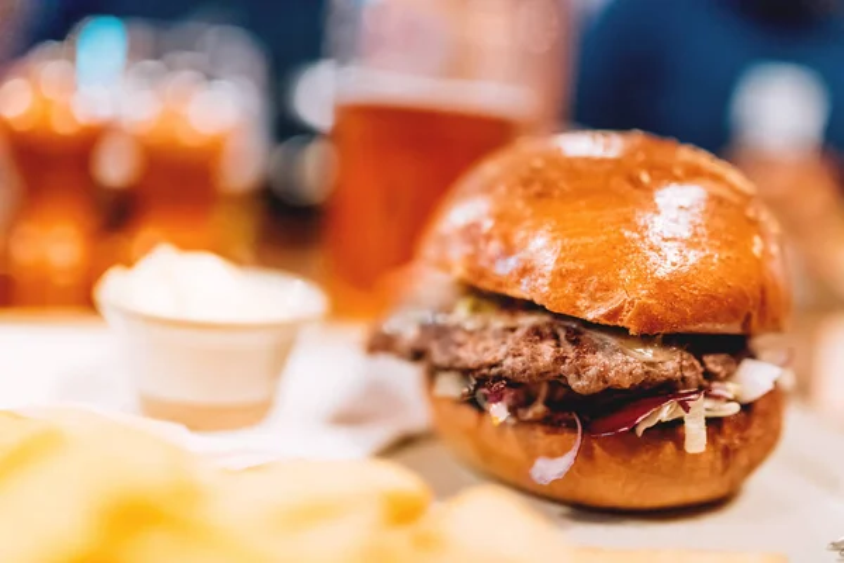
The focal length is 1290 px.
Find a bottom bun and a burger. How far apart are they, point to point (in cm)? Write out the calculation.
Bottom bun: at (616, 458), depth ≈ 36.2 cm
Burger: at (599, 321), depth ≈ 35.4 cm
Gap in the image plane ≈ 3.9 cm
Depth gap = 36.2 − 35.4 = 0.8 cm
Straight-line distance = √(gap in the image plane² + depth gap²) = √(3.9² + 0.8²) = 4.0 cm
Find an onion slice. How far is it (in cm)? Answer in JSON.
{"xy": [637, 413], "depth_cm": 35.8}
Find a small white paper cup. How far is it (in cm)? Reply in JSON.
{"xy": [213, 353], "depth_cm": 39.6}
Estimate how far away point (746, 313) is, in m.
0.367
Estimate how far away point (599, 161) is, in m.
0.391
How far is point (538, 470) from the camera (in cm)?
36.8
